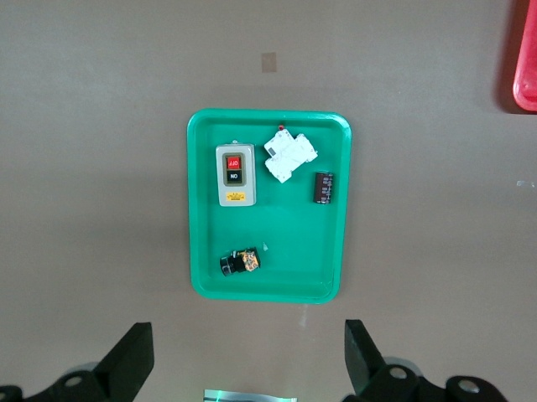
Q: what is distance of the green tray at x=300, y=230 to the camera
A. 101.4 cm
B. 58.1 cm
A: B. 58.1 cm
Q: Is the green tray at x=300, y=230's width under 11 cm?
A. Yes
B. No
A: B. No
